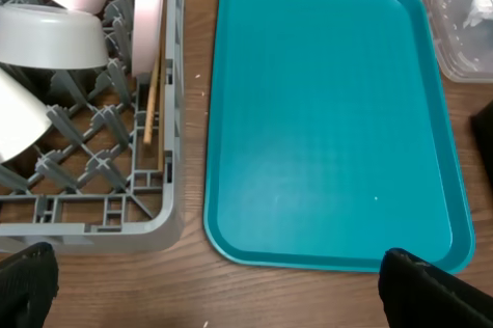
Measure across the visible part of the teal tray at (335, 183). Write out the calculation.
True span ≈ 30.3 cm
Edges: (210, 116), (450, 128)
Apparent span = √((450 - 210)² + (128 - 116)²) = 240 px
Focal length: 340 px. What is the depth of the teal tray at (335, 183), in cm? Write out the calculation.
Distance from the camera = focal length · true span / apparent span = 340 · 30.3 / 240 = 42.9 cm
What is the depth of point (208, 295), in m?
0.347
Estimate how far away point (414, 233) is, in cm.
38.3
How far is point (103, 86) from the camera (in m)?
0.404
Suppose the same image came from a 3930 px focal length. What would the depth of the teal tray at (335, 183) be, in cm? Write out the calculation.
Distance from the camera = focal length · true span / apparent span = 3930 · 30.3 / 240 = 496.2 cm
